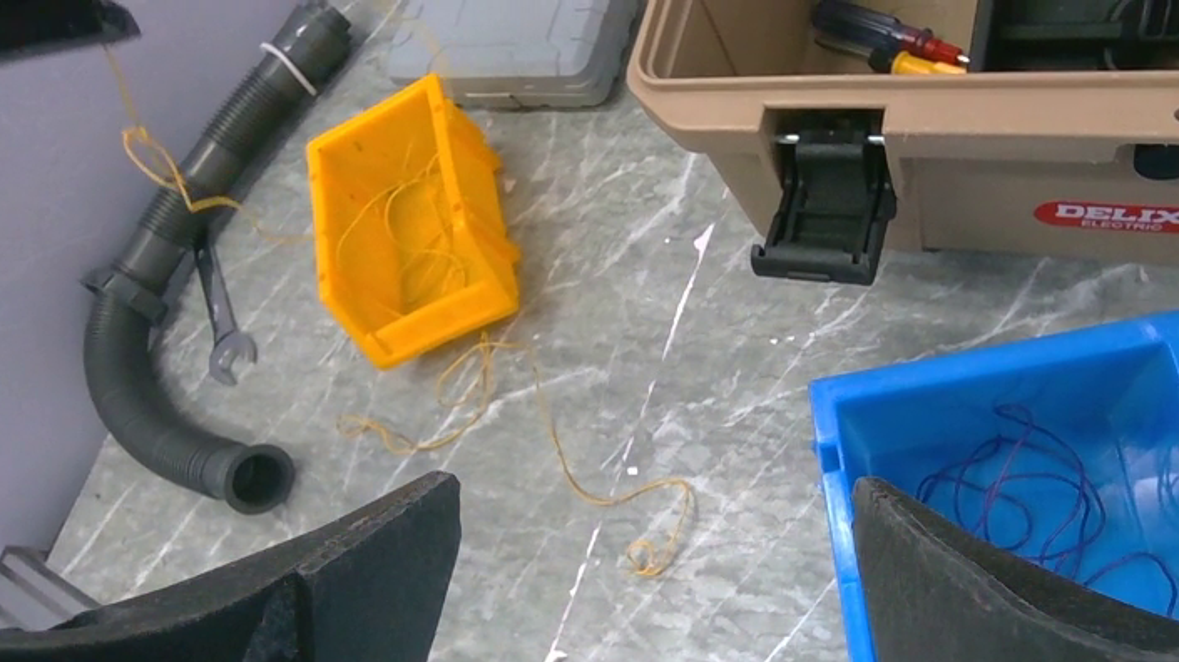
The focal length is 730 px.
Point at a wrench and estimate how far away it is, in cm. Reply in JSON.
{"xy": [236, 346], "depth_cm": 62.3}
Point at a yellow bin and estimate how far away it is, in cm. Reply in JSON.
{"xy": [418, 254], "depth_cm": 57.9}
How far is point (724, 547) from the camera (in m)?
0.433
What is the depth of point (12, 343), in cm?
61.7
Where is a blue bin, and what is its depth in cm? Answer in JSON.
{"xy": [1102, 393], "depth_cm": 32.9}
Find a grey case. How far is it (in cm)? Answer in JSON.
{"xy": [532, 50], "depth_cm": 53.4}
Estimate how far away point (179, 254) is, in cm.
65.8
